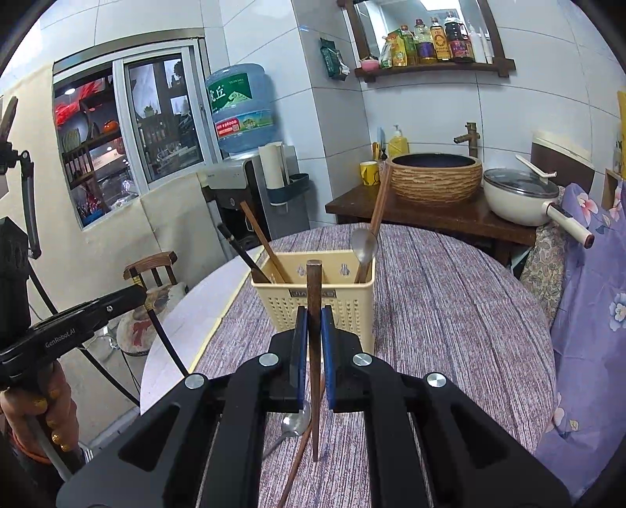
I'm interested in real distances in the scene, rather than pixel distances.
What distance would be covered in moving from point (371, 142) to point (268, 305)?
3.710 ft

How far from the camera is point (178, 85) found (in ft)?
2.725

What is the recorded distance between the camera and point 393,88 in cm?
91.6

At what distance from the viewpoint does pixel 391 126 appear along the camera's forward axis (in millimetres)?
1030

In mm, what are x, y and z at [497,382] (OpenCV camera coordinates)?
(250, 178, 221)

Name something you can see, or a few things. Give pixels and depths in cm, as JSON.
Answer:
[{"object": "chopstick", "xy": [301, 449], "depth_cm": 21.4}, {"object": "round table", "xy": [450, 297], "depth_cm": 38.8}, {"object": "cream utensil holder", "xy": [352, 310], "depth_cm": 26.2}, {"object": "loose spoon", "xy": [295, 424], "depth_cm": 24.5}]

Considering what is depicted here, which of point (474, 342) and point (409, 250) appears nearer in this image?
point (474, 342)

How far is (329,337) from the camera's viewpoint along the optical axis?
9.2 centimetres

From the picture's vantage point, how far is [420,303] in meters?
0.395

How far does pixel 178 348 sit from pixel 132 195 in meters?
0.832

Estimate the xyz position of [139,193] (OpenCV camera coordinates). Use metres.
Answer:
(-0.755, -0.254, 0.820)

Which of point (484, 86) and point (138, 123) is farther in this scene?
point (138, 123)

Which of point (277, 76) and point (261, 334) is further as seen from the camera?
point (277, 76)

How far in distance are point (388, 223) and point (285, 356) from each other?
30.81 inches

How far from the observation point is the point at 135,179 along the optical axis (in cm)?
78.9

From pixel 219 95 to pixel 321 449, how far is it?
107.3cm

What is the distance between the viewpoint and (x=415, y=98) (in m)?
0.880

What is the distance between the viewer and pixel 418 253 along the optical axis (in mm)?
530
